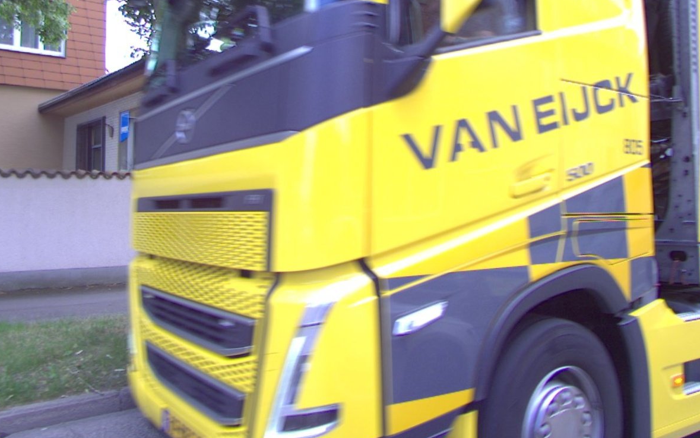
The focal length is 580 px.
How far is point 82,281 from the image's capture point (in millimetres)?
8802

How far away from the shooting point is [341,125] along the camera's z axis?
2.64 metres

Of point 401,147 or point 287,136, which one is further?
point 287,136

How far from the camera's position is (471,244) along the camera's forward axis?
2.55 m

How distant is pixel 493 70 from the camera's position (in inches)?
99.9

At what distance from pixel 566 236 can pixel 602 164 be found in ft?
1.56

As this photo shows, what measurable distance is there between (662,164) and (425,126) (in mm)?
1752

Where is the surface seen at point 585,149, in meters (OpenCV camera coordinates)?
(1.12, -0.33, 2.99)

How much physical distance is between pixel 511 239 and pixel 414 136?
641mm

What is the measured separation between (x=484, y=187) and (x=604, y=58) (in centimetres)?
112

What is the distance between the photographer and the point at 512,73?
2680 millimetres

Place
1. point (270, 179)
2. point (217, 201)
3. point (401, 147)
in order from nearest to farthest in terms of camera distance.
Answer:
point (401, 147) → point (270, 179) → point (217, 201)

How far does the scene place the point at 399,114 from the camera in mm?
2441

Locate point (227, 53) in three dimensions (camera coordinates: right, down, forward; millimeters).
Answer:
(-904, -1177, 4195)

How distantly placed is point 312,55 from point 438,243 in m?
1.13

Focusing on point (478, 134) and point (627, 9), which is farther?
point (627, 9)

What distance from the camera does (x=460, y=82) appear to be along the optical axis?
8.09 ft

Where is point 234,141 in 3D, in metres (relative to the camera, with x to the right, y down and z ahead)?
(-0.71, -0.45, 3.49)

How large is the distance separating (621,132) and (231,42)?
2.64 m

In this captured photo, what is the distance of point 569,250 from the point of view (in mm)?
2939

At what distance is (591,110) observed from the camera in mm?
3035

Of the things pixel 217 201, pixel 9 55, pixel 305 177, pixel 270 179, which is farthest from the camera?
pixel 9 55

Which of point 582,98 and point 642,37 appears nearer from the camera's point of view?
point 582,98
